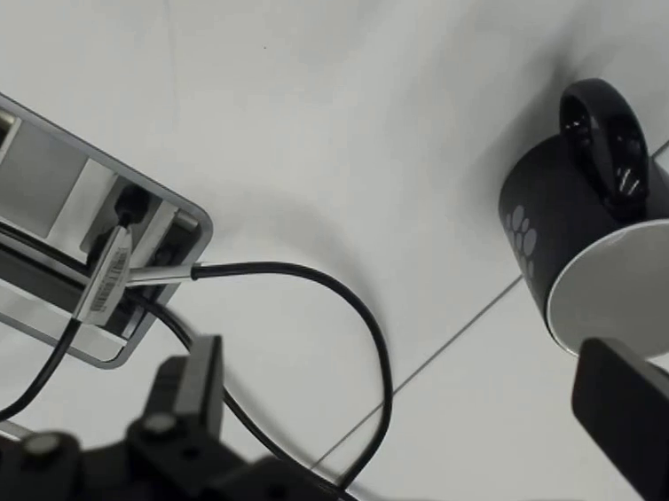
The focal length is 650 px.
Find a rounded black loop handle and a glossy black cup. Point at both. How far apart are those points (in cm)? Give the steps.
Rounded black loop handle: pixel (601, 130), depth ~ 27.3 cm
Glossy black cup: pixel (628, 257), depth ~ 29.4 cm
Gap in the image plane ~ 5.7 cm
Depth gap = 29.4 - 27.3 = 2.1 cm
Distance = sqrt(gap in the image plane**2 + depth gap**2) = sqrt(5.7**2 + 2.1**2) = 6.1 cm
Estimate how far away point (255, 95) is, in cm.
35.1
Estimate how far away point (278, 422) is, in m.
0.500
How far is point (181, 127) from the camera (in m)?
0.364
